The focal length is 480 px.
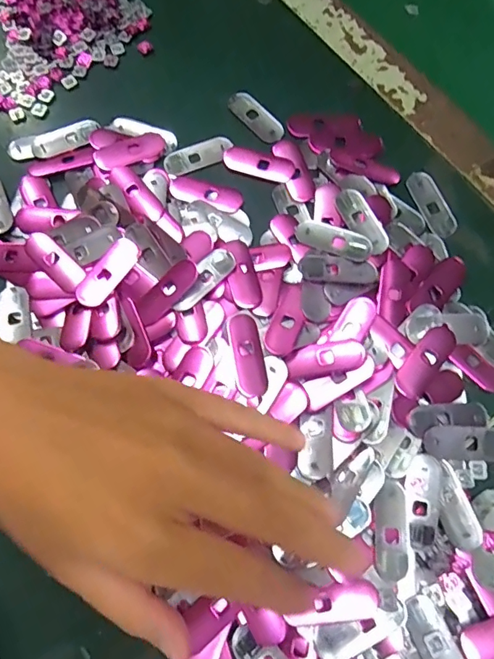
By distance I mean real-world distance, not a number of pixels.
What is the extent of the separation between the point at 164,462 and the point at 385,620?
15.5cm

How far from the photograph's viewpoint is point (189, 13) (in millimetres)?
384

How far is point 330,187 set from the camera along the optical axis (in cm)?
32.5

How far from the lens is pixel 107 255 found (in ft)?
0.99

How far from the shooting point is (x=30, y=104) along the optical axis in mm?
353

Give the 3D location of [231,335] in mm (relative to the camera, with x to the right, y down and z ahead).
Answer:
(-9, 4, 285)

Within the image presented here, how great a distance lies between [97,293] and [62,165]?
0.10m

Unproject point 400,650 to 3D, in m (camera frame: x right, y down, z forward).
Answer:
(0.076, 0.159, 0.238)

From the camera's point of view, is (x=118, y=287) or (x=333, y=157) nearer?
(x=118, y=287)

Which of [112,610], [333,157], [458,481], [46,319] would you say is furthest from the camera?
[333,157]

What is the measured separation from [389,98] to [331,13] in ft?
0.31

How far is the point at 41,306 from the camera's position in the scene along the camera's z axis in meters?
0.30

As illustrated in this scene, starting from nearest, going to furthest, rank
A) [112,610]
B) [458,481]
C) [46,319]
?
[112,610], [458,481], [46,319]

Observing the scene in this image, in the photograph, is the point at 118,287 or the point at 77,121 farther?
the point at 77,121

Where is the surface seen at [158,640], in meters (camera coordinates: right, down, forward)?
(-0.034, 0.120, 0.186)

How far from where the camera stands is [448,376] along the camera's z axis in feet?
0.94

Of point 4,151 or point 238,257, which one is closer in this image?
point 238,257

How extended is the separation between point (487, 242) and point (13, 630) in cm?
36.3

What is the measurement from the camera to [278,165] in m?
0.33

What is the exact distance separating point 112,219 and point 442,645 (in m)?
0.30

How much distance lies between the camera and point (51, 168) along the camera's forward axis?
1.094ft

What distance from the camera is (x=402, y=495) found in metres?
0.26

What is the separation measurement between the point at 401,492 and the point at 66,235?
25.5 centimetres
